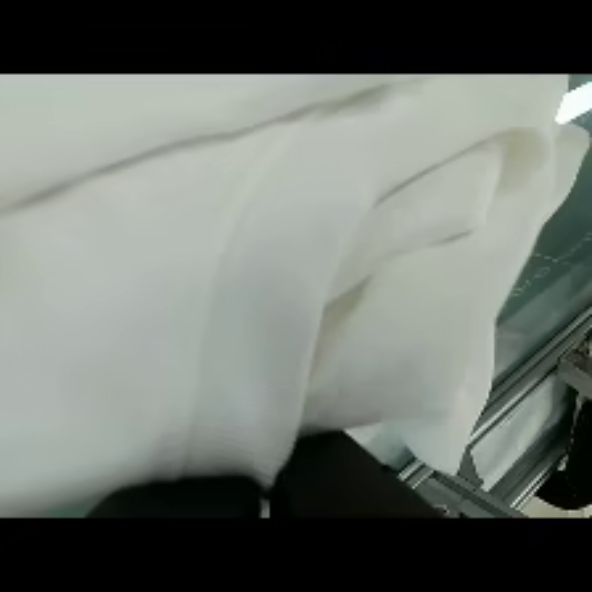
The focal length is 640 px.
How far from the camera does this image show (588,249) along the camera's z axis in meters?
0.486

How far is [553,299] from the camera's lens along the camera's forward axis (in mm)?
483

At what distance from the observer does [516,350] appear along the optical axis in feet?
1.559

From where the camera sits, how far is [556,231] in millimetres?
438

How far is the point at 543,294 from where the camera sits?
0.464m

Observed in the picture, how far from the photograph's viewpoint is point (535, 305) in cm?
46.3

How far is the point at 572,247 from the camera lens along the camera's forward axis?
46.6 cm
